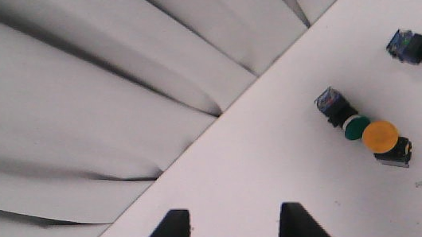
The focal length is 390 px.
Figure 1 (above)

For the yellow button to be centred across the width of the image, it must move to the left.
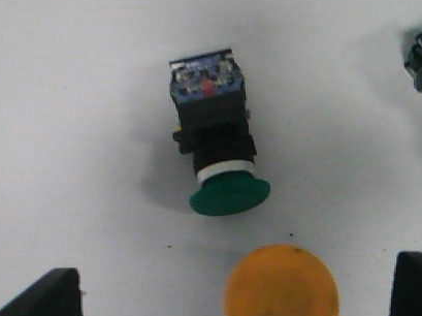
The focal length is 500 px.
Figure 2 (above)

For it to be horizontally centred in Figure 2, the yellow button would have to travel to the left.
